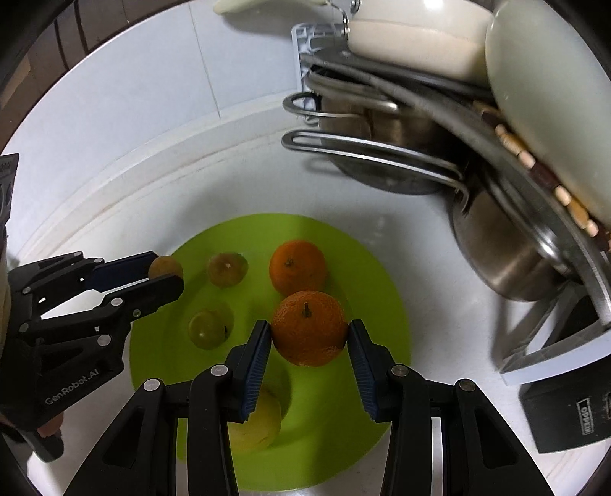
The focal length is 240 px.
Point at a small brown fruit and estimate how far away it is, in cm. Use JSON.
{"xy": [226, 269], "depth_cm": 17.2}
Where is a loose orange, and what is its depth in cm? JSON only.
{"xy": [297, 267], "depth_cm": 15.4}
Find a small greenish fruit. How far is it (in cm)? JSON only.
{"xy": [208, 329], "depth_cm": 14.7}
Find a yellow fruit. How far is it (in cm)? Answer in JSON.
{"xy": [256, 420], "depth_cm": 10.0}
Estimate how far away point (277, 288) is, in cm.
16.5
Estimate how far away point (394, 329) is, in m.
0.146
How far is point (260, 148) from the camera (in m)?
0.302
